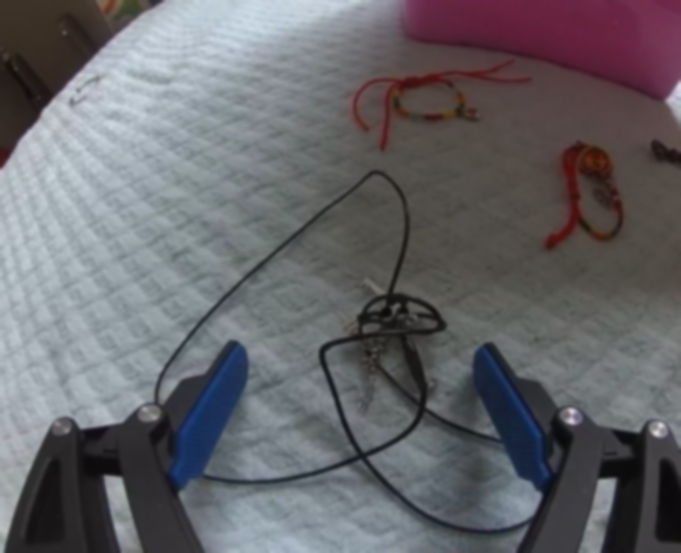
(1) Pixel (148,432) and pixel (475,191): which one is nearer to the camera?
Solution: Pixel (148,432).
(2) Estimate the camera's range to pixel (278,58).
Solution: Approx. 23.6 cm.
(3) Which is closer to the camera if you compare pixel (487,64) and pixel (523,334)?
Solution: Pixel (523,334).
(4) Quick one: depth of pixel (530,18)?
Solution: Approx. 18.2 cm.
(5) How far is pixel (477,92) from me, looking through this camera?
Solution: Approx. 19.5 cm.
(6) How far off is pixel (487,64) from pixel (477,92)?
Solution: Approx. 5.2 cm.
